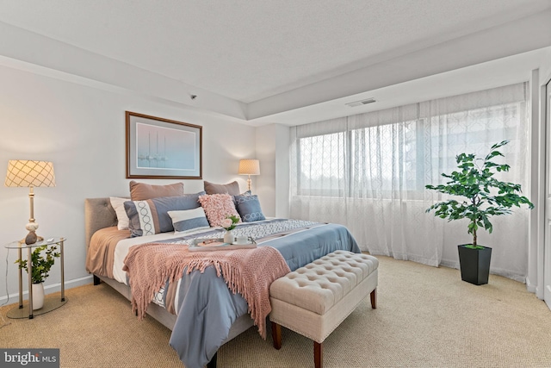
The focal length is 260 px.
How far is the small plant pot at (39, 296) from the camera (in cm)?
243.2
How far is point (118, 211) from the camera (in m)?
3.021
